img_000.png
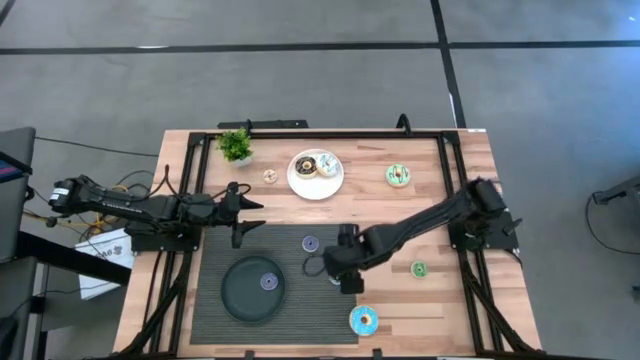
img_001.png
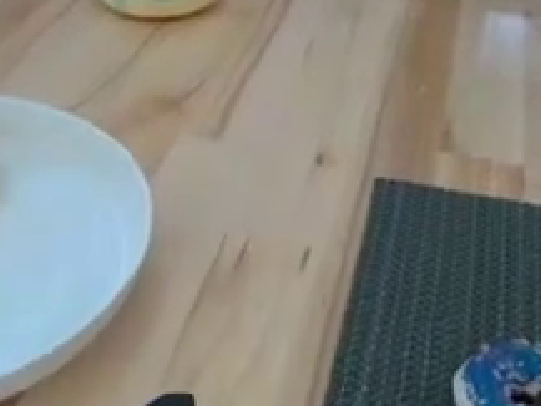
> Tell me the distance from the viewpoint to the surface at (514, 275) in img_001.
13.5 inches
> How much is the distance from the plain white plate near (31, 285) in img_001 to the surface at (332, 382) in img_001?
4.9 inches
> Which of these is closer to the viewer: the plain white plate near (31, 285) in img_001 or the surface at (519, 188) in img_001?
the plain white plate near (31, 285) in img_001
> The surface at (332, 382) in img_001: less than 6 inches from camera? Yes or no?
no
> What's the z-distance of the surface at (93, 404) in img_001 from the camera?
10.9 inches
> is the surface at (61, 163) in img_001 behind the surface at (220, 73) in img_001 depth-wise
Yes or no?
no
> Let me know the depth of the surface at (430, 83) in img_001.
18.9 inches
